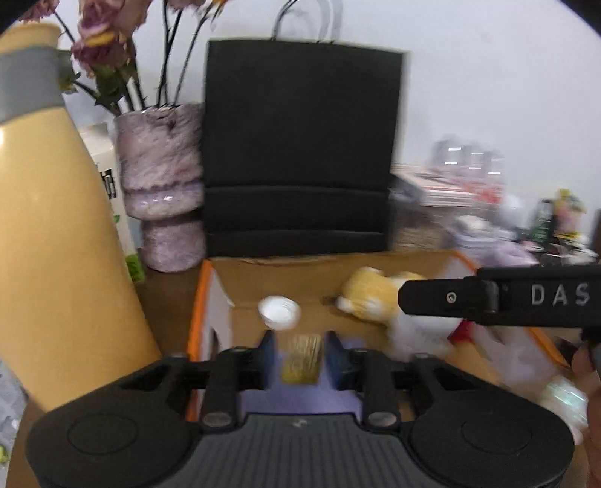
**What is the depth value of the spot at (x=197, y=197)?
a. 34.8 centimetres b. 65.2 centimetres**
a.

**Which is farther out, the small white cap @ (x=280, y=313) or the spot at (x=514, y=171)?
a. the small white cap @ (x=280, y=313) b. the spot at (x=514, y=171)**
b.

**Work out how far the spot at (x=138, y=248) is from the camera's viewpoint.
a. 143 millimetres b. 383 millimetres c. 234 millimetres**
b.

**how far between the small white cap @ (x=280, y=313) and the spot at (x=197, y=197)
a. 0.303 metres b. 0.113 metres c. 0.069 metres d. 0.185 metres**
d.

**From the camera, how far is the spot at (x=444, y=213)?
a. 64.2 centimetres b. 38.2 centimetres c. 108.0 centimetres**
b.

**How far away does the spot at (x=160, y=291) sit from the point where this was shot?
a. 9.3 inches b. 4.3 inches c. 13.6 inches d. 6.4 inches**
c.

